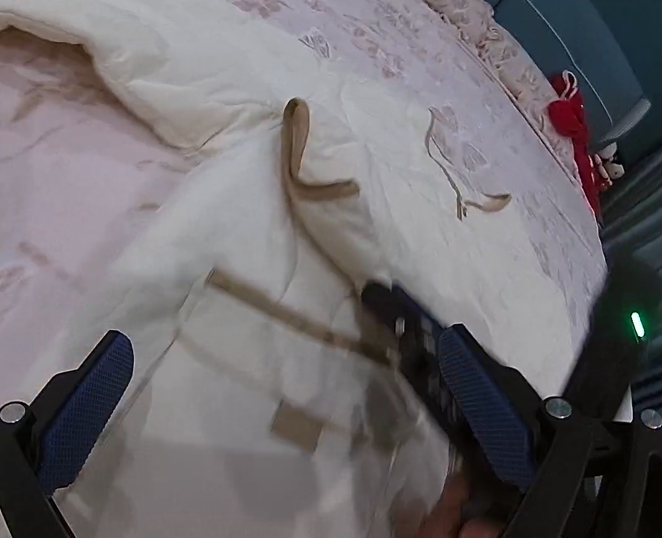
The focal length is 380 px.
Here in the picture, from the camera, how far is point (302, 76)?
0.300 metres

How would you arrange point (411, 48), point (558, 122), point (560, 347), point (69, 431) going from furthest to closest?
point (558, 122) → point (411, 48) → point (560, 347) → point (69, 431)

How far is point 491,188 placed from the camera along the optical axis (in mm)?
572

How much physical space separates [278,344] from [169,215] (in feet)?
0.283

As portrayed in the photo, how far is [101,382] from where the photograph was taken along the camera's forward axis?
0.085 m

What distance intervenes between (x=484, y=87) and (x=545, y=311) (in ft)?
2.502

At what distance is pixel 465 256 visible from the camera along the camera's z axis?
1.247 feet

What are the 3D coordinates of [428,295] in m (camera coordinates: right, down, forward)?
(0.079, 0.023, 0.305)

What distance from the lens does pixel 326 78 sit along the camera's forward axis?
12.79 inches

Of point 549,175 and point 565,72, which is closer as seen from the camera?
point 549,175

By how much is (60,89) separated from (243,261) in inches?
6.39

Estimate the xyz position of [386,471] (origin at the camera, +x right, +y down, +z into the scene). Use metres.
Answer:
(0.036, 0.120, 0.204)

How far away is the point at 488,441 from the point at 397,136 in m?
0.343

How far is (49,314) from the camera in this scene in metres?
0.141

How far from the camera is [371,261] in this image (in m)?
0.226

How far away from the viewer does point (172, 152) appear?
22.1cm

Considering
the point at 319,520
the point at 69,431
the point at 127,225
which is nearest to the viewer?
the point at 69,431

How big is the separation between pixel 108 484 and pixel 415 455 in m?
0.180

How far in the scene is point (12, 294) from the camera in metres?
0.130

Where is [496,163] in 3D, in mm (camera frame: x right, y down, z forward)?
(316, -188, 658)

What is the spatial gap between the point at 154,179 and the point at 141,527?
187 mm

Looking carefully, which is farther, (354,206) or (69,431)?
(354,206)

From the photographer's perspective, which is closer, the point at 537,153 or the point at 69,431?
the point at 69,431
